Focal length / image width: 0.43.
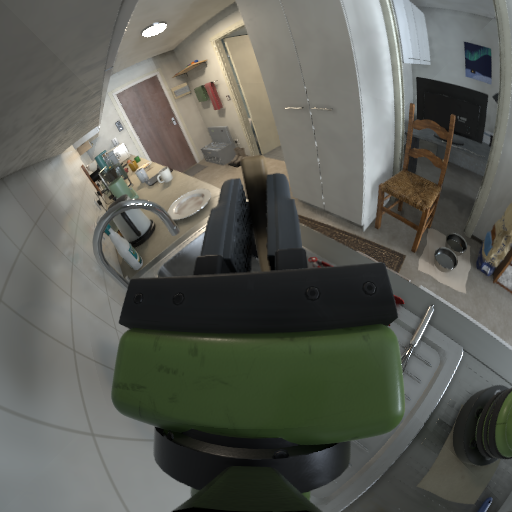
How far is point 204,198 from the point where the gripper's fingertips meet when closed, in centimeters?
95.3

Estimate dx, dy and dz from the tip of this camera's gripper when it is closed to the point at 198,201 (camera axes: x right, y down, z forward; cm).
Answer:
(-28.3, -23.4, 90.4)

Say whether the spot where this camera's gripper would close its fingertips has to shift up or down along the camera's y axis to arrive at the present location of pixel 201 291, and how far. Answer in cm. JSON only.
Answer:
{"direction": "down", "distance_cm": 4.4}

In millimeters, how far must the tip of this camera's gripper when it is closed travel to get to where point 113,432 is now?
344

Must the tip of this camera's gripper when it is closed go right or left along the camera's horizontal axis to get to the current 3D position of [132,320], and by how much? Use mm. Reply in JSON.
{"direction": "left", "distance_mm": 46}

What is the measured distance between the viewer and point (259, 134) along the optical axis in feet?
10.277

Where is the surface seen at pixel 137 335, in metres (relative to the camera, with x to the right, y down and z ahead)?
(-0.040, 0.027, 0.064)

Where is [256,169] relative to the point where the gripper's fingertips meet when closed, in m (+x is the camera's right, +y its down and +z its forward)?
(-0.002, -0.015, -0.013)

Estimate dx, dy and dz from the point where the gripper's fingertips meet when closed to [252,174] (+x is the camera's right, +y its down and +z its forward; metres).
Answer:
(-0.004, -0.012, -0.011)

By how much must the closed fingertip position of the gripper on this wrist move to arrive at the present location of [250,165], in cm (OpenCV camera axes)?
(-0.5, -1.7, -1.4)

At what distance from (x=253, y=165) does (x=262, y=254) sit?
6.0 cm

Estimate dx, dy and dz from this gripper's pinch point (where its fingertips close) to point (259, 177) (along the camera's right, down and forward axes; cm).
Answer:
(0.0, -1.1, -1.1)

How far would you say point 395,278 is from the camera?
500 mm

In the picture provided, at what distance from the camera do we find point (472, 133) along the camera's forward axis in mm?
1027

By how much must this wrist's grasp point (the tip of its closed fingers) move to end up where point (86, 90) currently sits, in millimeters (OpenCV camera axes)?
(-292, -251, 93)

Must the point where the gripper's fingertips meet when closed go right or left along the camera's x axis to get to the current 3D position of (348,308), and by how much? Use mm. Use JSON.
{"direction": "right", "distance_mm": 24}

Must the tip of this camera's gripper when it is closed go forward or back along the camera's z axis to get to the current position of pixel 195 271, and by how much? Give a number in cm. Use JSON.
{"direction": "back", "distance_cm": 4.6}

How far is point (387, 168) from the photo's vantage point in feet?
5.222
